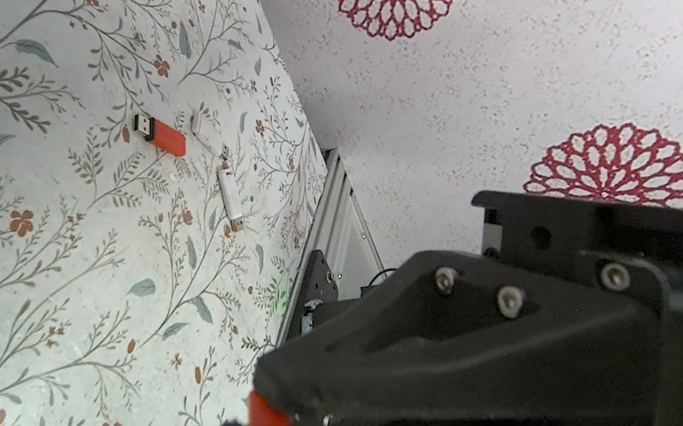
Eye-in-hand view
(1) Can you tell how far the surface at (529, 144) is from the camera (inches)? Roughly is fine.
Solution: 30 inches
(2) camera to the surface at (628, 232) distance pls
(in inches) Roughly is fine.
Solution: 5 inches
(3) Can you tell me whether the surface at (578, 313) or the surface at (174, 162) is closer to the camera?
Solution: The surface at (578, 313)
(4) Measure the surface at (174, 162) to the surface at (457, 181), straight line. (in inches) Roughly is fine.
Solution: 21 inches
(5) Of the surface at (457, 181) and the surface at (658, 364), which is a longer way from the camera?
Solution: The surface at (457, 181)
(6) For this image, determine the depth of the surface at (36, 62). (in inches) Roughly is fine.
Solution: 11 inches
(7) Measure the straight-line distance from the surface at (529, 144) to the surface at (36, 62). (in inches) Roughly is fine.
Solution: 26 inches
